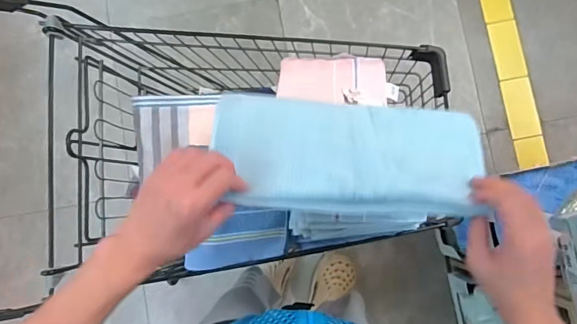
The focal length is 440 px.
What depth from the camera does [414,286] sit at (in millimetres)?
1418

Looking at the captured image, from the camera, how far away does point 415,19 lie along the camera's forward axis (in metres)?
1.55

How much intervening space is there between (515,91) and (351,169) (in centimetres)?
125.5

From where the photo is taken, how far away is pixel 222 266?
684 mm

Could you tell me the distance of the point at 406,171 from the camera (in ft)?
1.63

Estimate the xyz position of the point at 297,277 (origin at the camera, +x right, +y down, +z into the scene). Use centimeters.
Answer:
(3.0, 38.6, 145.7)

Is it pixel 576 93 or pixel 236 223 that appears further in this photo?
pixel 576 93

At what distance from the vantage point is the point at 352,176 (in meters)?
0.49

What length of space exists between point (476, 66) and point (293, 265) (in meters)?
0.92

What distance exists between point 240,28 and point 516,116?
1.01 m

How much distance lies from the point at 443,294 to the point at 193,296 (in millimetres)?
829

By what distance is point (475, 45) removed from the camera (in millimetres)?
1510

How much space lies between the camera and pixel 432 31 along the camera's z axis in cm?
154.0

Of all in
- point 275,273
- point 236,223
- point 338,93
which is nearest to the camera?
point 236,223

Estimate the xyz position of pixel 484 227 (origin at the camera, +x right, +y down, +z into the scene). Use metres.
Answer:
(0.212, 0.071, 0.473)

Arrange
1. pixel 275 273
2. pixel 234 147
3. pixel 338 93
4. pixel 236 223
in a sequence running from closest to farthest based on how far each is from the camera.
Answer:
1. pixel 234 147
2. pixel 236 223
3. pixel 338 93
4. pixel 275 273

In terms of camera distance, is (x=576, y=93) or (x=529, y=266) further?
(x=576, y=93)

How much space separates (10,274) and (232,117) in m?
1.36

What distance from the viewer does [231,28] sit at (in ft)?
5.12

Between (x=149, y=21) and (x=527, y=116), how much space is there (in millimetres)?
1377

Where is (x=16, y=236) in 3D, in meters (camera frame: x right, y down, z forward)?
(-0.944, 0.258, 1.514)

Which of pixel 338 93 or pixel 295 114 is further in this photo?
pixel 338 93

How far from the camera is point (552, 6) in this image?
1.52 metres
